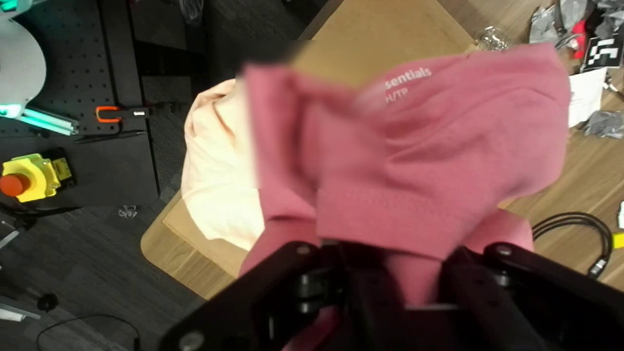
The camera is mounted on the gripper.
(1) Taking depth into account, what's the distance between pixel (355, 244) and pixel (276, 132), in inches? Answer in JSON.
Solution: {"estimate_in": 2.5}
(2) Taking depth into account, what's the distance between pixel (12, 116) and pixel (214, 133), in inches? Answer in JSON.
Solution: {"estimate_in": 17.4}
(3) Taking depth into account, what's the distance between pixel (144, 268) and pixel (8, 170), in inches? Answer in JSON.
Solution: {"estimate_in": 44.7}
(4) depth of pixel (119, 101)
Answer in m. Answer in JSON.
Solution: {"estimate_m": 0.662}
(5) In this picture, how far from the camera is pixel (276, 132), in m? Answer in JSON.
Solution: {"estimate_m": 0.159}
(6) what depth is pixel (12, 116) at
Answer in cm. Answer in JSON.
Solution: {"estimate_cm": 62.8}
